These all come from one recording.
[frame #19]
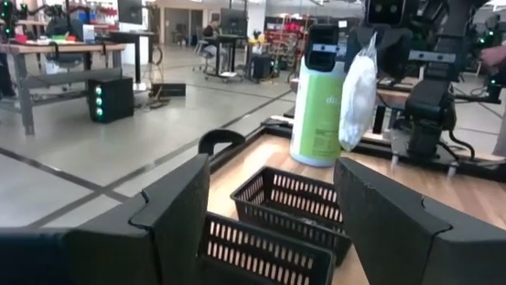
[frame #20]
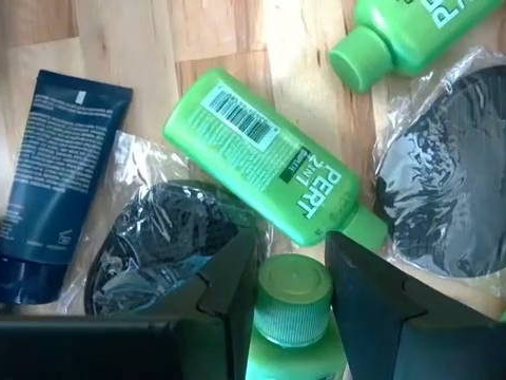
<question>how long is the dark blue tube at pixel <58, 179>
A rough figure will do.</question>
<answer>about 10 centimetres</answer>
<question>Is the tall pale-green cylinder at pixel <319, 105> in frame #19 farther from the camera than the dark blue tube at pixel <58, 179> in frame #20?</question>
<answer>yep</answer>
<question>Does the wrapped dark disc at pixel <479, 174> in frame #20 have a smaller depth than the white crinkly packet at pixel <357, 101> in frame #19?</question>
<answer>yep</answer>
